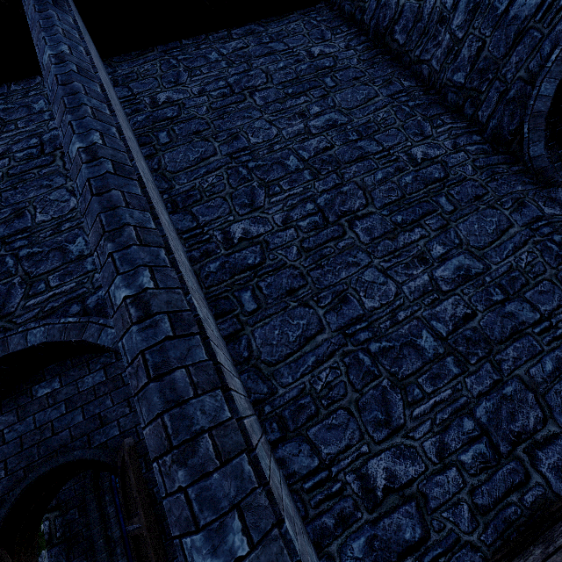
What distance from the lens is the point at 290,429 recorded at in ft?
10.2

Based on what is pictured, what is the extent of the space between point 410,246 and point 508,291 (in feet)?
4.67

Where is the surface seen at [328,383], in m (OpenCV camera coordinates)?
(0.57, 1.21, 3.32)

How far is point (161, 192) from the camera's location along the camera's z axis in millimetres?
4473

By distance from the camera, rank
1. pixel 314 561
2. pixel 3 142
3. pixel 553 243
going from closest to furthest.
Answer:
pixel 314 561, pixel 553 243, pixel 3 142

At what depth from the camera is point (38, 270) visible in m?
3.87

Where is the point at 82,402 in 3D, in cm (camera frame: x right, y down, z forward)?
(-268, 164, 380)

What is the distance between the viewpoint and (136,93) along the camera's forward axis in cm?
550

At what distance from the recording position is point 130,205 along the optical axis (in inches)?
85.7

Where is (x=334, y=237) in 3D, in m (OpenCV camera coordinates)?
(0.79, -0.65, 4.19)

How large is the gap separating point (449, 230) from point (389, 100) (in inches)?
122

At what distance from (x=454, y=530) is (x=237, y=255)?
3869mm

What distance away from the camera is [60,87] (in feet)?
8.74

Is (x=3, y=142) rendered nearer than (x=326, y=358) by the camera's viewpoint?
No

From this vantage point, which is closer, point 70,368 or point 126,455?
point 126,455

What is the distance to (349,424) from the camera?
3.15m

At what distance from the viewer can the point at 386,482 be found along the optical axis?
2928 mm

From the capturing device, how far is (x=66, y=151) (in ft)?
8.27

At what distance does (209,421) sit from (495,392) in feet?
11.4

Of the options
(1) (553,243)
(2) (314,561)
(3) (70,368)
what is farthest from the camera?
(1) (553,243)

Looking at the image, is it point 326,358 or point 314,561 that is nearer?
point 314,561

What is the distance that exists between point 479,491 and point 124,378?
4.46m

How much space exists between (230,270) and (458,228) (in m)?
3.51
